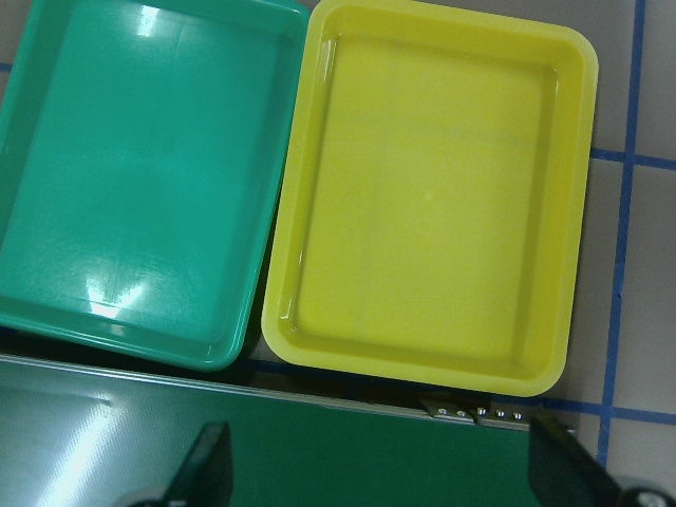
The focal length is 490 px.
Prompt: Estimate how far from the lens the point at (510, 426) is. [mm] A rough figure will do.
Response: 374

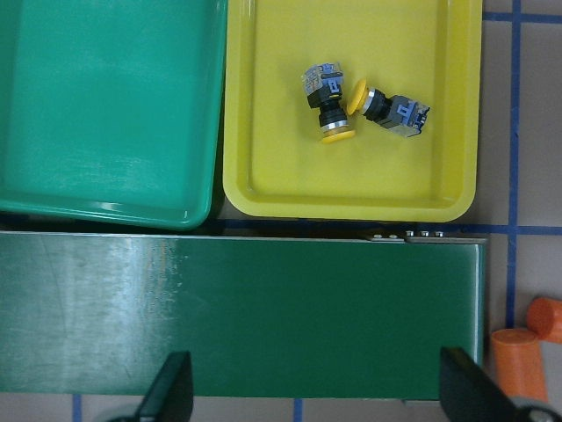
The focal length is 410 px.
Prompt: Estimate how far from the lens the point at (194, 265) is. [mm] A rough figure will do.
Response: 383

